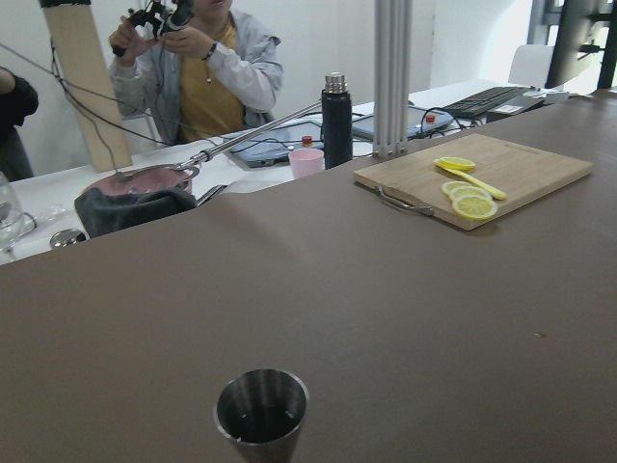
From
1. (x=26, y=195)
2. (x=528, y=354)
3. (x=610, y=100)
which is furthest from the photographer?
(x=610, y=100)

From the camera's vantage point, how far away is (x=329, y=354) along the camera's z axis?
0.416 meters

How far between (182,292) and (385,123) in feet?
1.635

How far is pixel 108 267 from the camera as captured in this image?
1.850ft

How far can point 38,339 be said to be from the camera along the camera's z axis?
45.1 cm

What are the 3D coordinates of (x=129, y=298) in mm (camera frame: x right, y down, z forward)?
(-202, 73, 505)

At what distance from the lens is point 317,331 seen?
0.443m

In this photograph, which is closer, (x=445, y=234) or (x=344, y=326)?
(x=344, y=326)

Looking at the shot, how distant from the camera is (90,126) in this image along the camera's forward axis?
3.647 feet

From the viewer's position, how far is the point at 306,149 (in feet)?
3.290

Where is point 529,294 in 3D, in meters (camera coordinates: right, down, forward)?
(0.236, 0.065, 0.480)

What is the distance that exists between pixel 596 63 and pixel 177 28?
4.231 feet

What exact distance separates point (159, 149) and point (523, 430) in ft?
3.988

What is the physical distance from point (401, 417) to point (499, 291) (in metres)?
0.205

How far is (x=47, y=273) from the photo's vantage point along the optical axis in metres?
0.559

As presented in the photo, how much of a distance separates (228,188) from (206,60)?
0.582 meters

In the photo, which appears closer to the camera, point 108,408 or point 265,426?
point 265,426

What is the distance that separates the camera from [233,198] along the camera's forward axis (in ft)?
2.386

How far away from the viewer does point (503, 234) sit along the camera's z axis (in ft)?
1.940

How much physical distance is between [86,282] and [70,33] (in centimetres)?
76.1

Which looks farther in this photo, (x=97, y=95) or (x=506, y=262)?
(x=97, y=95)

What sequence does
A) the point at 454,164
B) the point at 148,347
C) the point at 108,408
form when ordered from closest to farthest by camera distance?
the point at 108,408 → the point at 148,347 → the point at 454,164

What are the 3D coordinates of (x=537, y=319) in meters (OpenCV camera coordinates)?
(0.226, 0.085, 0.444)
